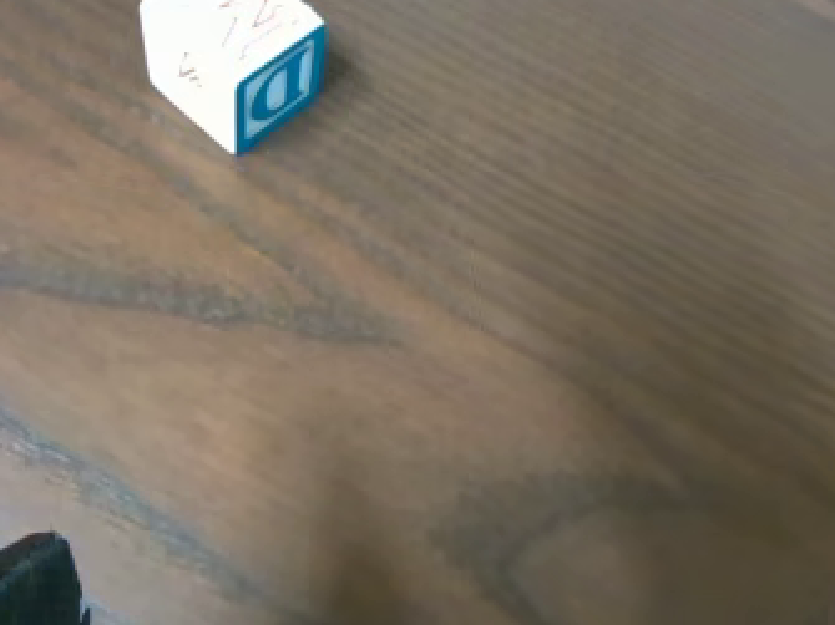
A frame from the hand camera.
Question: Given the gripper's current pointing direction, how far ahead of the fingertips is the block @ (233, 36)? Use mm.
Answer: About 113 mm.

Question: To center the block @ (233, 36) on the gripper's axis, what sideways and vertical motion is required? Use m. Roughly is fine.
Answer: You'd move 0.05 m left and 0.05 m up.

